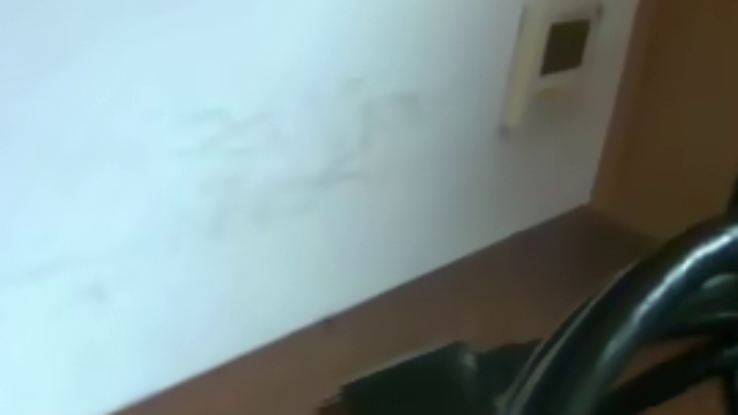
**Question:** What's the camera's distance to the wall socket at pixel (x=561, y=67)? (Unit: mm) No need to be exact.
**Answer:** 880

**Question:** Straight-line distance, the wall socket at pixel (x=561, y=67) to the spot at (x=308, y=298)? (Unit: mm) No need to be exact.
**Answer:** 350

**Question:** Please compute the straight-line distance between the spot at (x=379, y=245) and the spot at (x=722, y=182). (Unit: mm) No need to be exact.
**Answer:** 419

**Question:** How far is the spot at (x=613, y=270) located from the spot at (x=264, y=320)? (Unit: mm) No need to be exact.
**Answer:** 396

